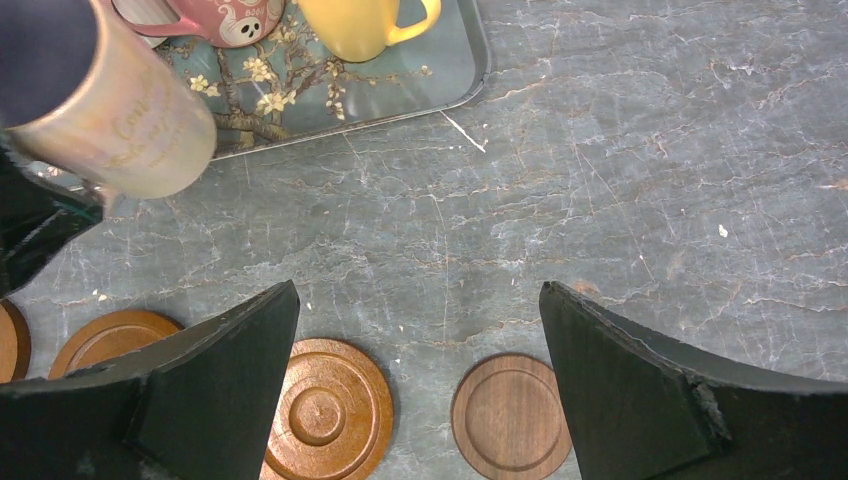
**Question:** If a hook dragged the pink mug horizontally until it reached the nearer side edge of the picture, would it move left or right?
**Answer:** left

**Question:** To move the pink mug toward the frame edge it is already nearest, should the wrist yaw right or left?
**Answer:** right

